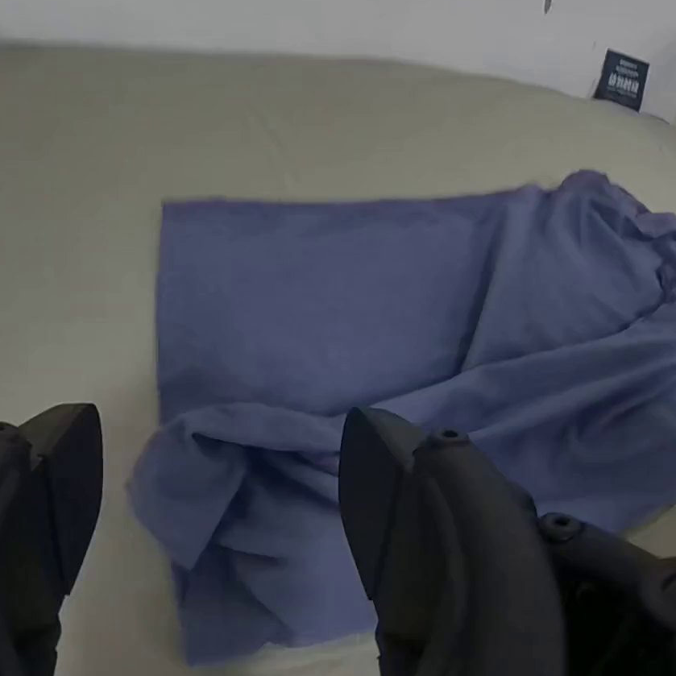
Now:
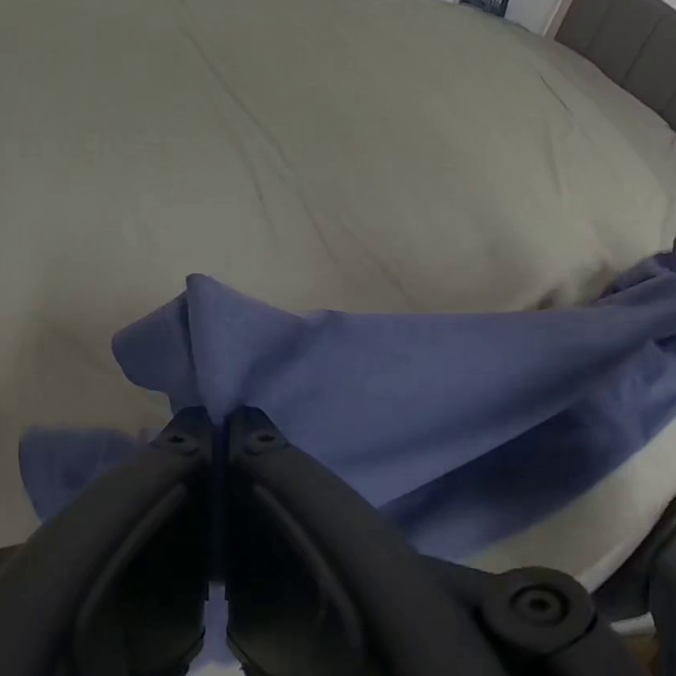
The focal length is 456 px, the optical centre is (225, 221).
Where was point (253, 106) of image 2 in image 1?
[381, 368]
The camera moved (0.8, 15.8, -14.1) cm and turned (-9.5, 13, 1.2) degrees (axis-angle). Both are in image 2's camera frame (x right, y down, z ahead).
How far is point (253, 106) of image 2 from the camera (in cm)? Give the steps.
Same point in image 1: (381, 368)
Lens distortion: too large to triangulate
Estimated depth: about 44.0 cm
